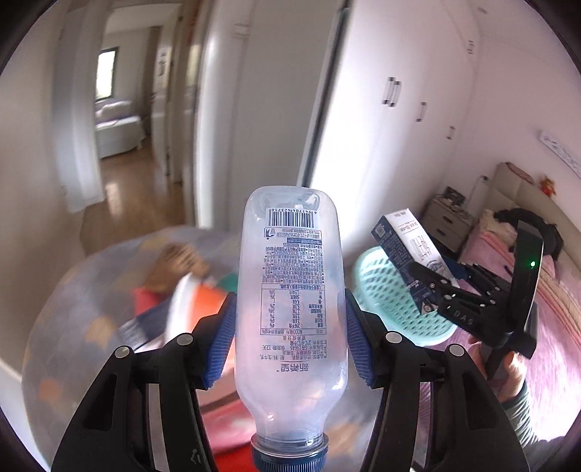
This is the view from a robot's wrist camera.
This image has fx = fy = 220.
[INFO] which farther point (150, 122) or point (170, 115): Point (150, 122)
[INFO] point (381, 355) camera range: 2.7 inches
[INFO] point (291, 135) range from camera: 27.7 inches
